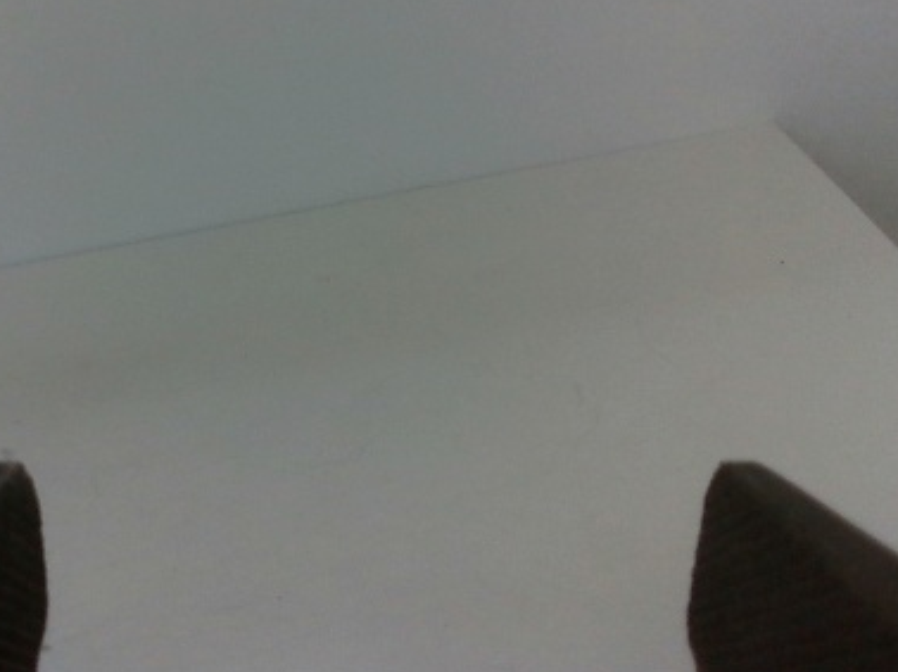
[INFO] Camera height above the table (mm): 264
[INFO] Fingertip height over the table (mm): 183
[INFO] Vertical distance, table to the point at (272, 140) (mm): 49
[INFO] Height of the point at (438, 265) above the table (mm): 0
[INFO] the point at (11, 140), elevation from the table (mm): 81
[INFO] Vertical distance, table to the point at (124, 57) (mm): 116
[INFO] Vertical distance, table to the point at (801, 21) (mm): 56
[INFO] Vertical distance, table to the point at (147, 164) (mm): 50
